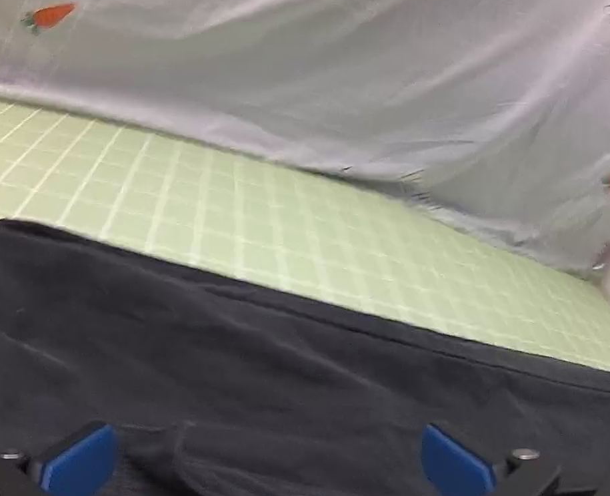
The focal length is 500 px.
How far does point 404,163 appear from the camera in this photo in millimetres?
684

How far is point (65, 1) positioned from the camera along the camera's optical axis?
506mm

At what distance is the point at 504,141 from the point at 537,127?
0.195 ft

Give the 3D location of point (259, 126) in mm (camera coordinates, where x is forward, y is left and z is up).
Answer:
(647, 59, 163)

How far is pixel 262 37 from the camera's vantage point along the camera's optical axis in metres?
0.583

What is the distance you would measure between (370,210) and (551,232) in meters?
0.345

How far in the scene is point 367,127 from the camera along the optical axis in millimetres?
663

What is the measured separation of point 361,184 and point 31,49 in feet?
1.596

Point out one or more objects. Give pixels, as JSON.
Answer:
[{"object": "mat", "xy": [196, 188]}, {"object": "trousers", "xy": [129, 335]}]

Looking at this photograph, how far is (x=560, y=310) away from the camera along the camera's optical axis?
0.621m

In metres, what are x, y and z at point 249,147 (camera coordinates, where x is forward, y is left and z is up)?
(0.643, 0.073, 0.133)

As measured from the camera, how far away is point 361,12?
22.60 inches

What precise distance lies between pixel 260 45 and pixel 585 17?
17.88 inches

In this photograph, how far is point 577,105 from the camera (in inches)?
24.85

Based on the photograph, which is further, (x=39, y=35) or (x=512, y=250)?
(x=512, y=250)

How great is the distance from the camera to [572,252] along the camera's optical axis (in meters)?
0.773
